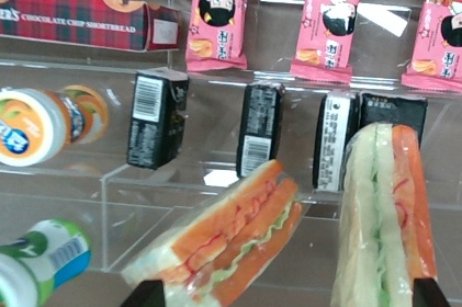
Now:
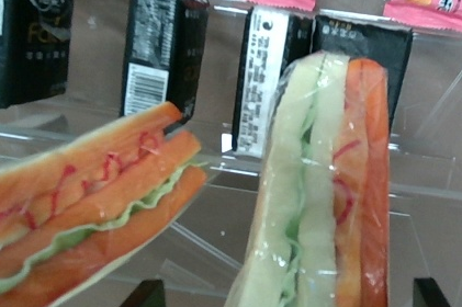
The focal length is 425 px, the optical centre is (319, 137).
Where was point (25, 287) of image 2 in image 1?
[236, 275]
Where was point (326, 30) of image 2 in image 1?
[370, 103]
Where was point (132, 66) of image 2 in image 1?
[246, 137]
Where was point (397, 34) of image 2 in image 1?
[418, 103]
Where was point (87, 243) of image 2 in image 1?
[253, 252]
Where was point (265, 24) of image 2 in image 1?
[334, 105]
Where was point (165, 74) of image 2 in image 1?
[268, 140]
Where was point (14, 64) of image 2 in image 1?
[163, 139]
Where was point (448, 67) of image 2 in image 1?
[449, 113]
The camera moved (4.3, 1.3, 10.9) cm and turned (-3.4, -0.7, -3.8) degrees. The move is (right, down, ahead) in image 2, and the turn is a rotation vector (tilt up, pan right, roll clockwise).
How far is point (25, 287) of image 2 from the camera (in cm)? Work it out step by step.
In image 1: (236, 275)
Lens distortion: small
Without the rotation = (236, 275) rotated by (3.4, 0.7, 3.8) degrees = (235, 242)
Parallax in x = 235 - 25 = 210 px
Pixels from centre = 235 - 319 = -84 px
Depth = (focal length * move right - pixels from centre * move ahead) / parallax = (425 * 4.3 - (-84) * 10.9) / 210 = (1827.5 - (-915.6)) / 210 = 2743.1 / 210 = 13.1 cm
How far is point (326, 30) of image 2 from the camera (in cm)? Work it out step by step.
In image 1: (370, 103)
Lens distortion: small
Without the rotation = (370, 103) rotated by (3.4, 0.7, 3.8) degrees = (379, 81)
Parallax in x = 379 - 326 = 53 px
Pixels from centre = 379 - 319 = 60 px
Depth = (focal length * move right - pixels from centre * move ahead) / parallax = (425 * 4.3 - 60 * 10.9) / 53 = (1827.5 - 654) / 53 = 1173.5 / 53 = 22.1 cm
